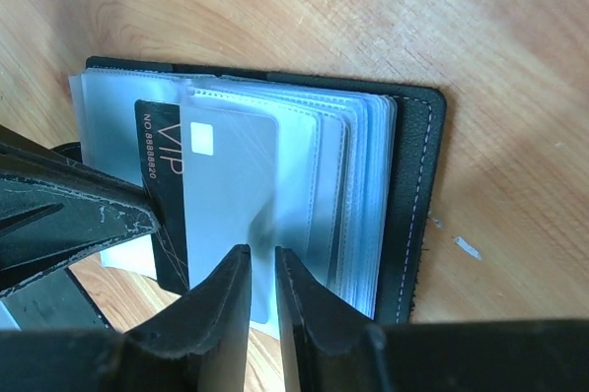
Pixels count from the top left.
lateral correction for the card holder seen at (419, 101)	Right
